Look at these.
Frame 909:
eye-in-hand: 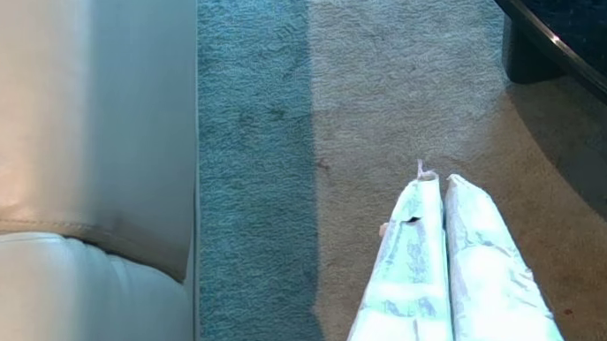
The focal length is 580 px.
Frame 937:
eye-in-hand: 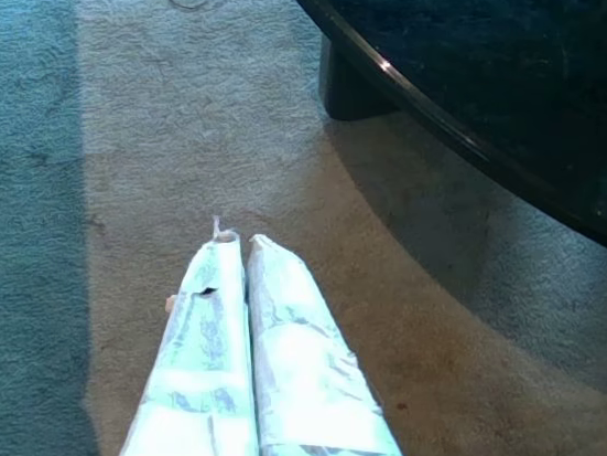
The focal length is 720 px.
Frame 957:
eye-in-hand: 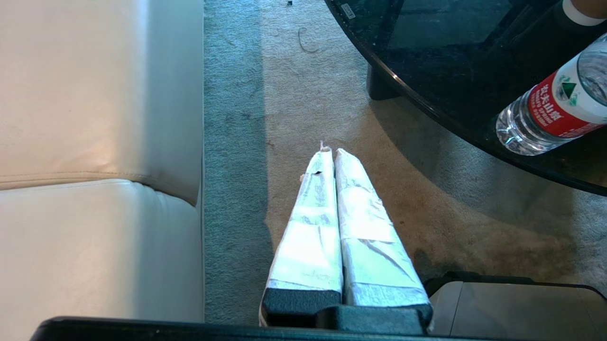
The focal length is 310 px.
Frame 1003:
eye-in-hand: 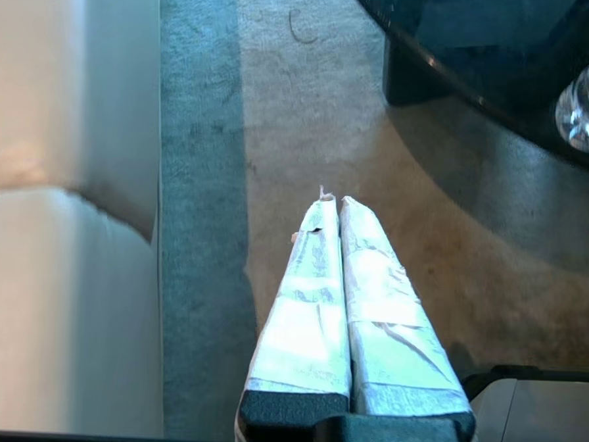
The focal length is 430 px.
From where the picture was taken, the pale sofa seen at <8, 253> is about 35.3 centimeters away.
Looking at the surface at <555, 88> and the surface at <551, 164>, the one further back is the surface at <551, 164>.
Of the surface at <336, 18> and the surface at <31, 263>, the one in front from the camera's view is the surface at <31, 263>.
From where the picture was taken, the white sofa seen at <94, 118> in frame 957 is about 37.8 centimeters away.
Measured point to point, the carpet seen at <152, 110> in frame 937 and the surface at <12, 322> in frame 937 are 29.9 centimeters apart.
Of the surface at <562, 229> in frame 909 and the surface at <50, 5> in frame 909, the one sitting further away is the surface at <562, 229> in frame 909.
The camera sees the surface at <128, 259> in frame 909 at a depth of 47.6 centimeters.
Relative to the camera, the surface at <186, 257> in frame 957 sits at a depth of 47.8 centimeters.
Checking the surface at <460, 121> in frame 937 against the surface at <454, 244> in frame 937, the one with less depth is the surface at <460, 121> in frame 937.
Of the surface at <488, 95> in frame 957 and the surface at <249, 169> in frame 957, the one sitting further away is the surface at <249, 169> in frame 957.
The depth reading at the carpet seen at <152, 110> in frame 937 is 84.4 centimeters.
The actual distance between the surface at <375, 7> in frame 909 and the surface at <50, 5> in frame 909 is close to 55.6 centimeters.
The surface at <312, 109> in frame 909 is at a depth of 85.1 centimeters.
